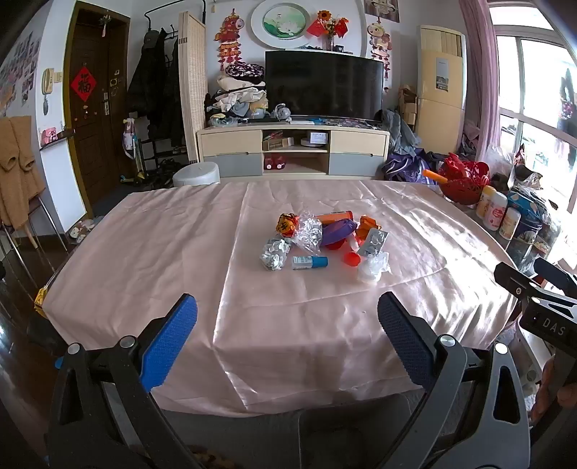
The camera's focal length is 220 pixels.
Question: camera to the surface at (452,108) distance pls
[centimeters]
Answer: About 133.9 centimeters from the camera.

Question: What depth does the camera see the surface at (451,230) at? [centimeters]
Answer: Maybe 43.1 centimeters.

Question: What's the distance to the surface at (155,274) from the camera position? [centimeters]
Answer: Somewhere near 31.7 centimeters.

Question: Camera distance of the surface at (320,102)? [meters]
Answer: That's 1.712 meters.

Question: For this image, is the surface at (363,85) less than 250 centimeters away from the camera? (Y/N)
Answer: Y

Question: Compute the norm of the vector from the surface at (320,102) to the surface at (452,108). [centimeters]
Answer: Close to 122.7 centimeters.

